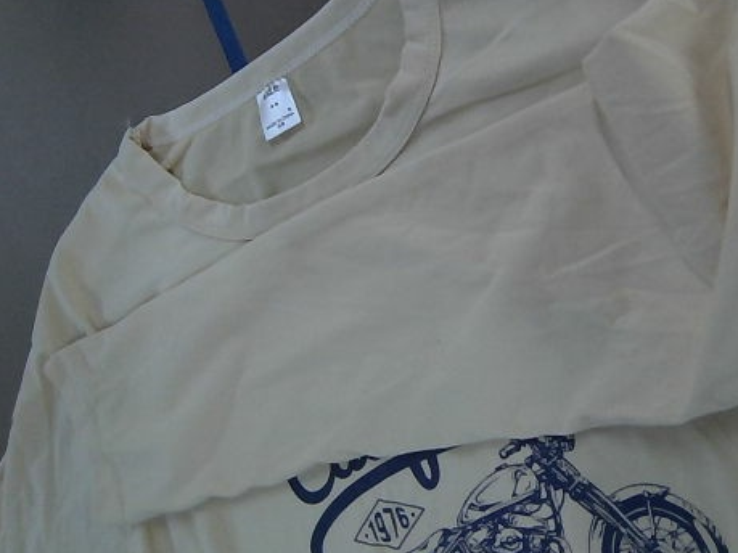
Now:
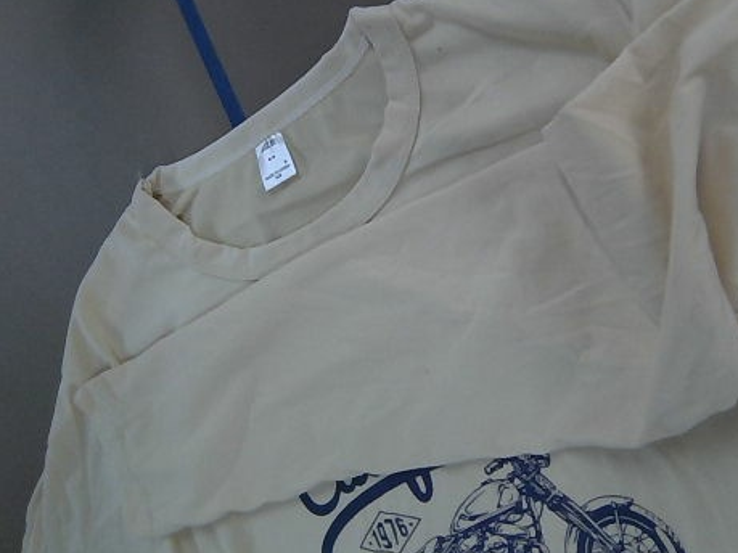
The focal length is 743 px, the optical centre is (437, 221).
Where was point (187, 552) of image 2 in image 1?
[160, 543]
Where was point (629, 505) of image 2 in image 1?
[664, 495]
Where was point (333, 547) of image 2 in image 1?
[324, 539]
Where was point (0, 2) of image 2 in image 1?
out of view
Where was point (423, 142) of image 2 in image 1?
[443, 86]
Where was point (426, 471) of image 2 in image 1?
[433, 454]
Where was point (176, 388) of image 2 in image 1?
[156, 359]
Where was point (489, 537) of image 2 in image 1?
[502, 530]
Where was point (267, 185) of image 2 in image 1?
[268, 135]
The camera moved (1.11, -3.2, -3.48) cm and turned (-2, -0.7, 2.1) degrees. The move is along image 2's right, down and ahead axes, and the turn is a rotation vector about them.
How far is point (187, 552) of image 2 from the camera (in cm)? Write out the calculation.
Same point in image 1: (160, 543)
Lens distortion: small
Without the rotation = (160, 543) rotated by (2, 0.7, -2.1) degrees = (185, 521)
Shift in y = 521 − 552 = -31 px
Pixels from centre = 521 − 221 = 300 px
Depth = (focal length × move down − pixels from centre × move ahead) / shift = (743 × (-3.2) − 300 × (-3.48)) / (-31) = (-2377.6 − (-1044)) / (-31) = -1333.6 / (-31) = 43.0 cm
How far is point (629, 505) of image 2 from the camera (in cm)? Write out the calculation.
Same point in image 1: (664, 495)
Lens distortion: small
Without the rotation = (664, 495) rotated by (2, 0.7, -2.1) degrees = (681, 458)
Shift in x = 681 − 629 = 52 px
Pixels from centre = 681 − 437 = 244 px
Depth = (focal length × move right − pixels from centre × move ahead) / shift = (743 × 1.11 − 244 × (-3.48)) / 52 = (824.73 − (-849.12)) / 52 = 1673.85 / 52 = 32.2 cm
